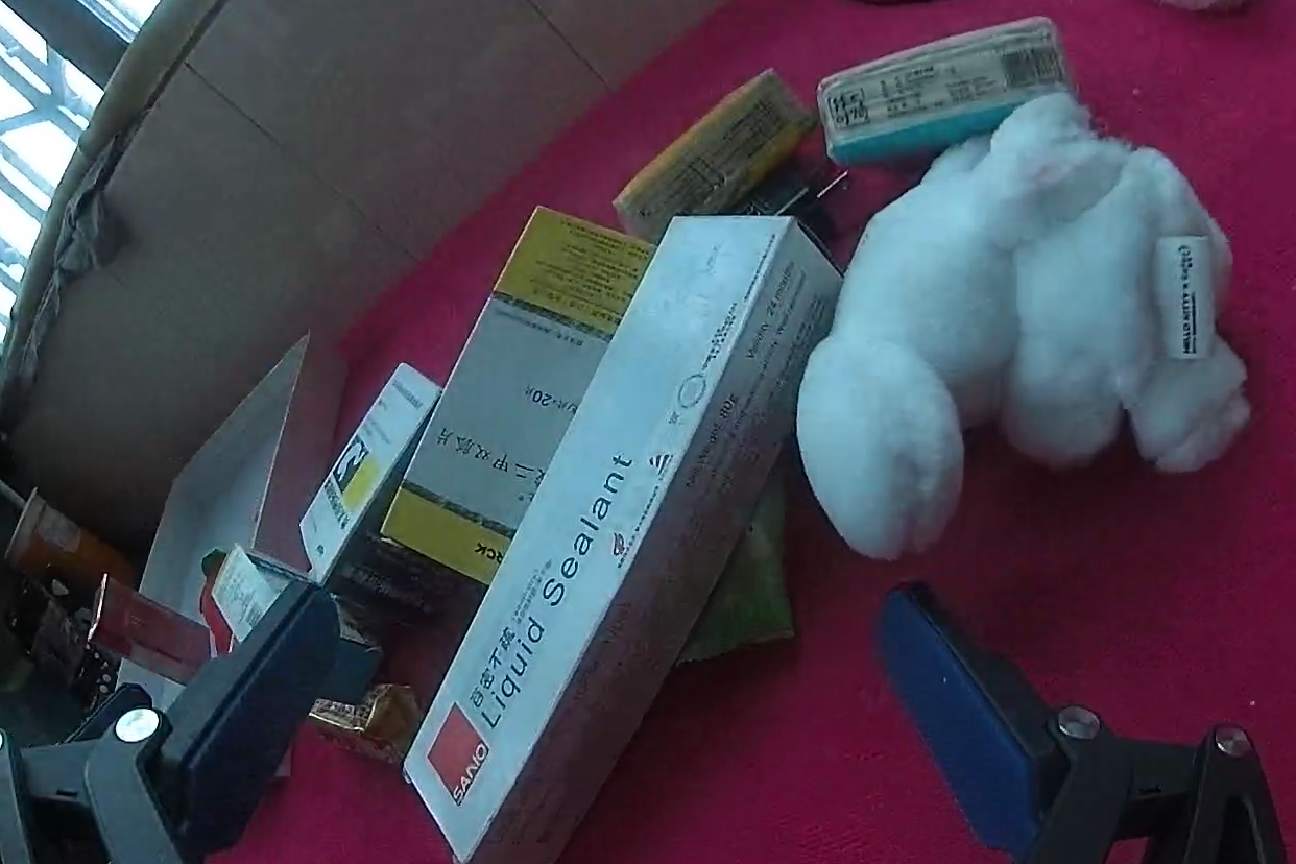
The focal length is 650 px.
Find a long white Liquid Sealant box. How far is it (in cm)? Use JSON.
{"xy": [642, 508], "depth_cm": 13.5}
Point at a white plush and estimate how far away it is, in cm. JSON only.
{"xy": [1001, 291], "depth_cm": 9.9}
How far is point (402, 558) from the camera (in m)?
0.21
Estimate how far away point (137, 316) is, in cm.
45.9
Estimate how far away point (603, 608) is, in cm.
13.0
